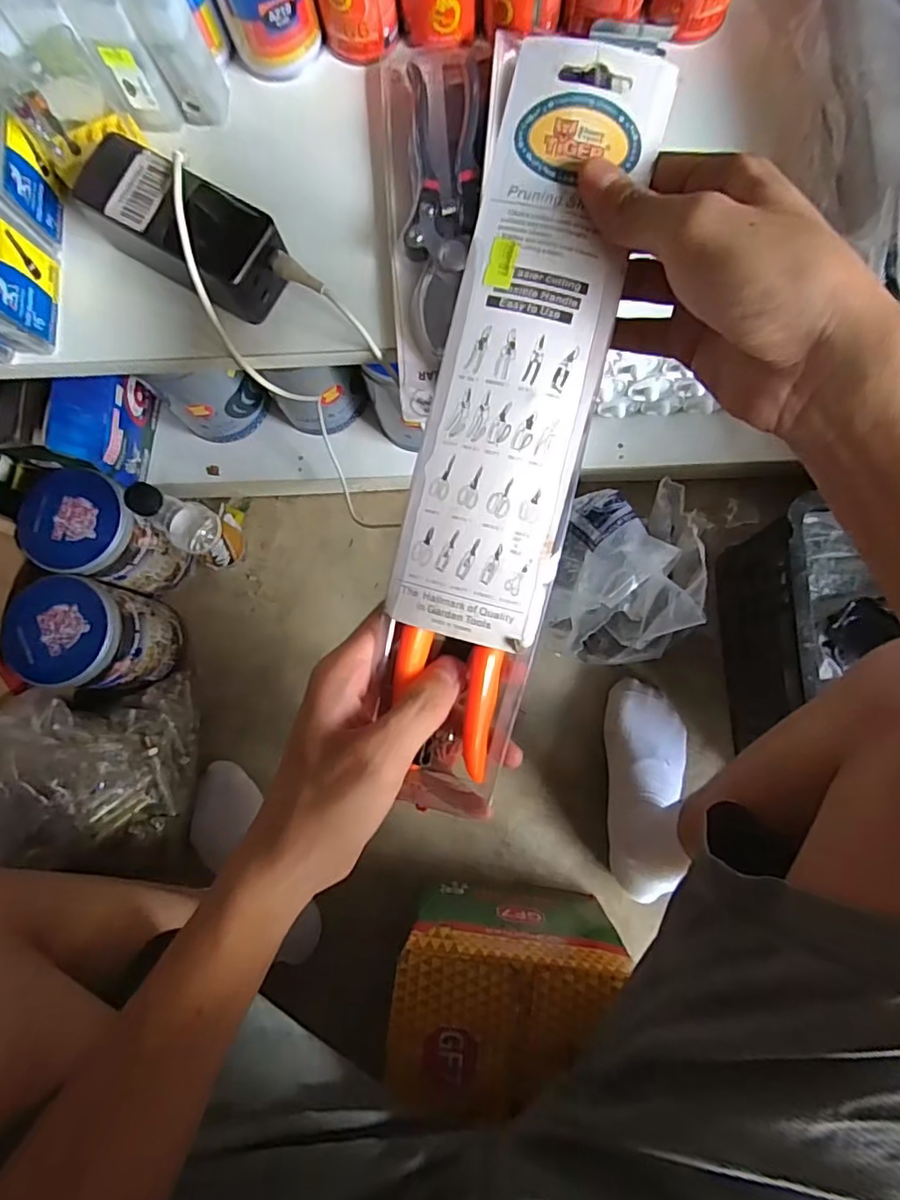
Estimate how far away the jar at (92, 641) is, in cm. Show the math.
Opposite edges: (0, 633), (183, 633)
Real span ≈ 20.9 cm
Span in the image = 183 − 0 = 183 px
Focal length ≈ 570 px
Distance from the camera = focal length × real span / span in the image = 570 × 20.9 / 183 = 65.1 cm
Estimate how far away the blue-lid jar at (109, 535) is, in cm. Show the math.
Opposite edges: (15, 520), (190, 561)
Real span ≈ 21.0 cm
Span in the image = √((190 − 15)² + (561 − 520)²) = 180 px
Distance from the camera = focal length × real span / span in the image = 570 × 21.0 / 180 = 66.5 cm
